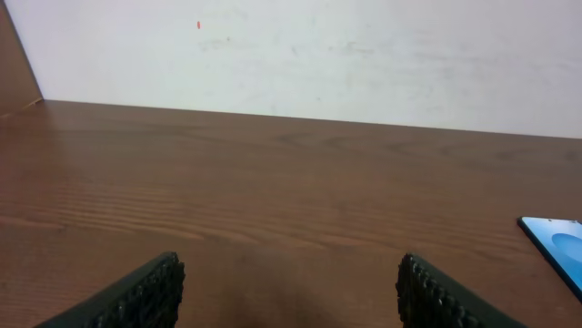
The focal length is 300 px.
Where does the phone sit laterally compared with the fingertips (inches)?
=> The side offset from the fingertips to the phone works out to 12.1 inches to the right.
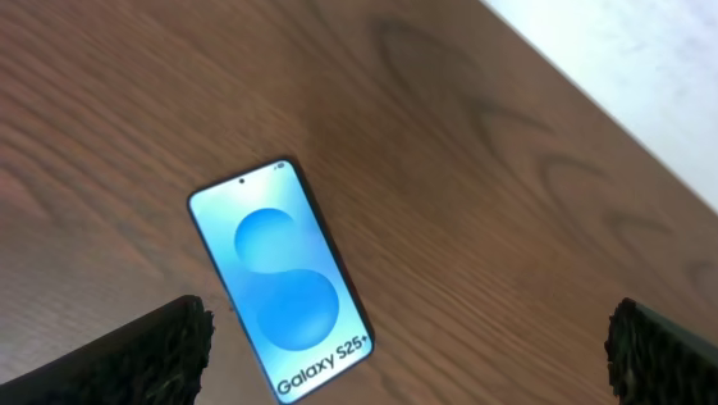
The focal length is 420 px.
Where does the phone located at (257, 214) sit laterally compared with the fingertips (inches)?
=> The side offset from the fingertips to the phone works out to 4.2 inches to the left.
